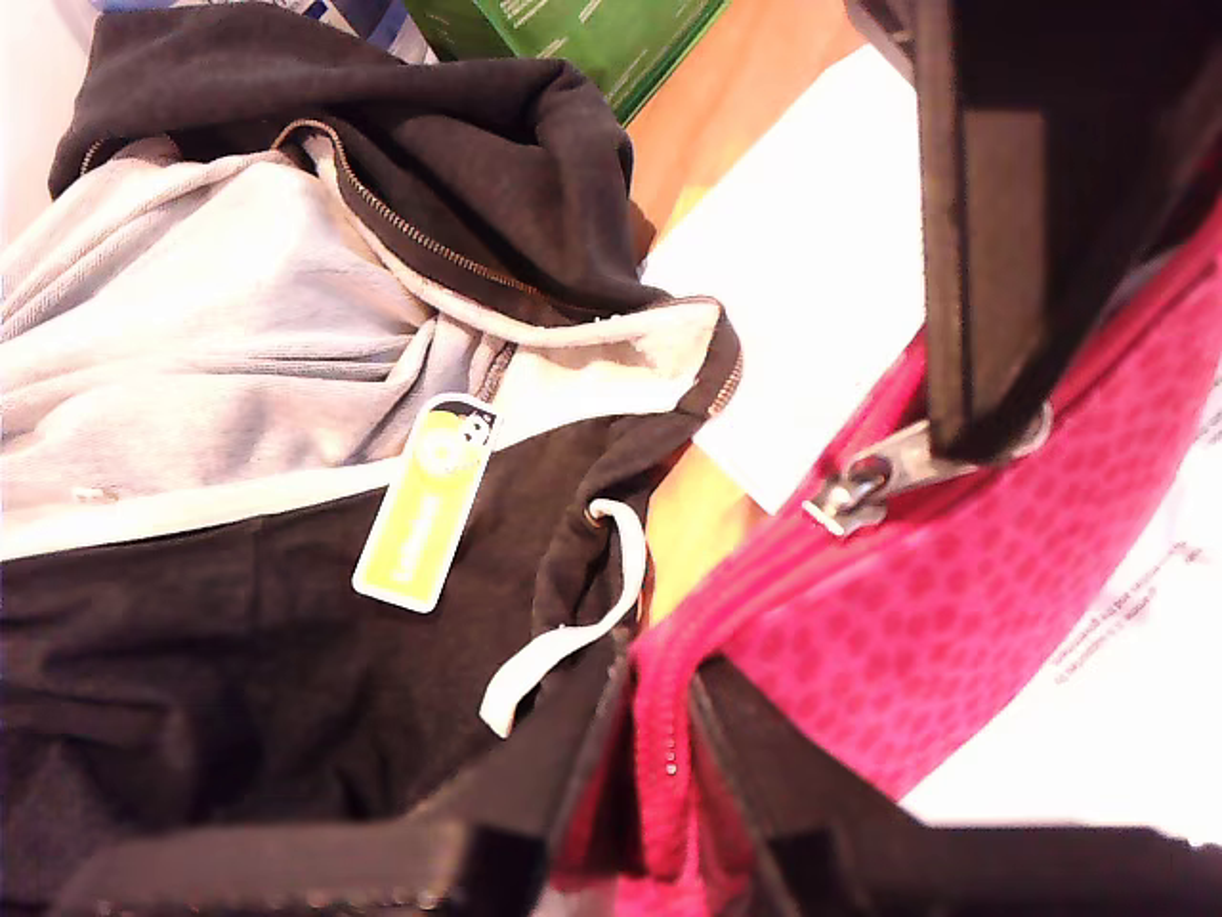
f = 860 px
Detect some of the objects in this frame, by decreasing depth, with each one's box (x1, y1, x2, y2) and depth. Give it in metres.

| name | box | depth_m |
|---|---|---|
| white paper sheet | [643, 48, 924, 512] | 0.393 |
| yellow and white tag | [351, 394, 496, 613] | 0.373 |
| black and gray hoodie | [0, 4, 741, 913] | 0.365 |
| white paper sheet | [905, 376, 1222, 842] | 0.258 |

